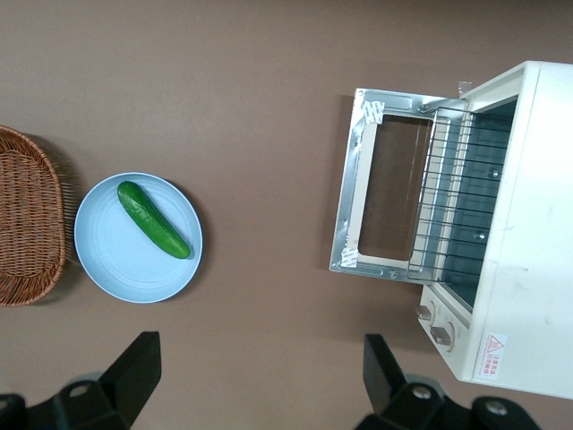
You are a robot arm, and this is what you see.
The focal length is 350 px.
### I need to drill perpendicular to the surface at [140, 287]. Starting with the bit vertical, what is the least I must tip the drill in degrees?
19

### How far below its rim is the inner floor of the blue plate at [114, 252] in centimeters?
1.9

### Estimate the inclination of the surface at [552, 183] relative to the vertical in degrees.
89

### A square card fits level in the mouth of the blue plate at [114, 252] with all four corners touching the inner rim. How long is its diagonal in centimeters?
21.3

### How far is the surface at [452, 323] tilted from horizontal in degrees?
87

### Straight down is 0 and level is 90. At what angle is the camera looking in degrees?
9

